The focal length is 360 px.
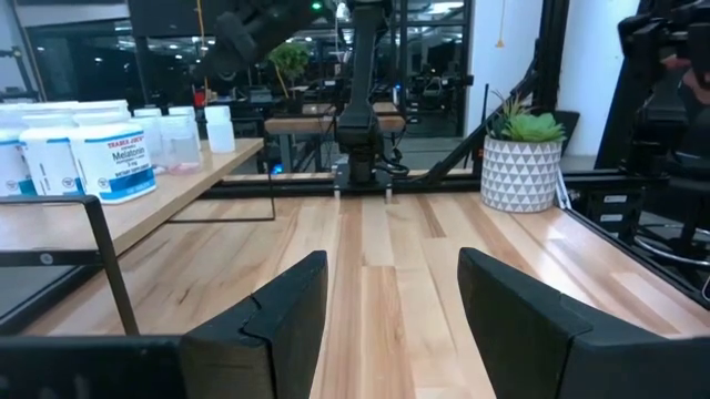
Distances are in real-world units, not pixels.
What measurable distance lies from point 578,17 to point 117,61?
159.53 inches

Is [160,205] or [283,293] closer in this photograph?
[283,293]

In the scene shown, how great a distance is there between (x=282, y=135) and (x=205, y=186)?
5.424ft

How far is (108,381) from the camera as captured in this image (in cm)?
3.7

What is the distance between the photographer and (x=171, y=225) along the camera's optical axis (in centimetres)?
64.0

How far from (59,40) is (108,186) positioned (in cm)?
387.7

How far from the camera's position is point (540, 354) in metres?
0.065

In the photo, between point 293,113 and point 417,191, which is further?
point 293,113

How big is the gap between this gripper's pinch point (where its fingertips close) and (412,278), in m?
0.355

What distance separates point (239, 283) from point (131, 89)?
3.518 m

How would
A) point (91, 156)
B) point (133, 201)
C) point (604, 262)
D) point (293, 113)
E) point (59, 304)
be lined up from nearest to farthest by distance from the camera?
1. point (91, 156)
2. point (133, 201)
3. point (59, 304)
4. point (604, 262)
5. point (293, 113)

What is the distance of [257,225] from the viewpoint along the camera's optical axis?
62.6 centimetres

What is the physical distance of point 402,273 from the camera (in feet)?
1.530

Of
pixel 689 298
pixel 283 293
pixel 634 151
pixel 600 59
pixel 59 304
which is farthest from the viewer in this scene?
pixel 600 59

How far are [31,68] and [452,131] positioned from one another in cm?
371.1

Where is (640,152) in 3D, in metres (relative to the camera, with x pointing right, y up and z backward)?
(0.556, 0.101, -0.701)

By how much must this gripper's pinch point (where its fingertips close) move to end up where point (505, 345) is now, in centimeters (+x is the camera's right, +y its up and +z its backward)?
(2.2, -1.2, 3.2)

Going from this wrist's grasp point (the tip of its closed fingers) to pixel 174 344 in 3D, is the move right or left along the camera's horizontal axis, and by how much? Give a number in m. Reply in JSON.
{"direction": "left", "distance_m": 0.028}

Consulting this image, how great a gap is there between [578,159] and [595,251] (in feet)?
10.666

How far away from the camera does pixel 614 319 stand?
0.063 metres

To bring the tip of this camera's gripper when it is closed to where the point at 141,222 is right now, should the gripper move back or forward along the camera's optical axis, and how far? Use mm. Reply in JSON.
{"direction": "forward", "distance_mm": 158}

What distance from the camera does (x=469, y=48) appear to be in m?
3.486

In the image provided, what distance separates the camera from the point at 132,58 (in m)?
3.117

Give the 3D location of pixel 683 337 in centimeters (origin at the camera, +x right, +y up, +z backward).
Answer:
(30.9, -12.7, -33.8)

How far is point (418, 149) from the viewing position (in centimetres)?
344.4

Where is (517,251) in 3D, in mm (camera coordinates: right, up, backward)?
(227, -68, -511)

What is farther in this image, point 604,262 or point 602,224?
point 602,224
